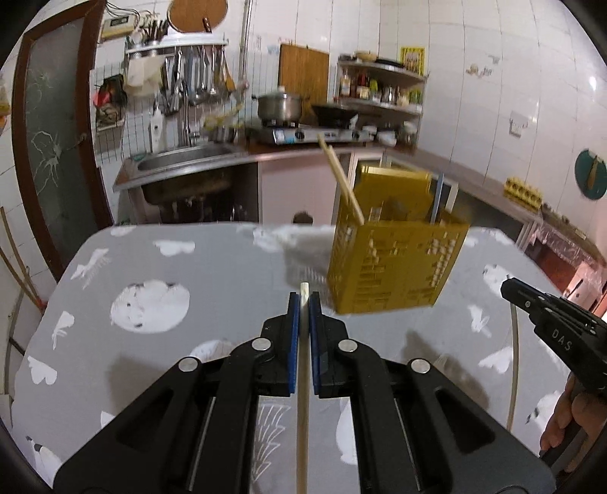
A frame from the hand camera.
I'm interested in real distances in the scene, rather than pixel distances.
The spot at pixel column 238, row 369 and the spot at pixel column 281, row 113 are 49 inches apart.
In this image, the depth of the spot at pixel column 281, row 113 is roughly 43 inches.
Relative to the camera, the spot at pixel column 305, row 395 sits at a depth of 4 inches.
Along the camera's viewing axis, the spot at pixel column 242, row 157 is 35 inches out.
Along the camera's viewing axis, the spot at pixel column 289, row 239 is 16 inches out.
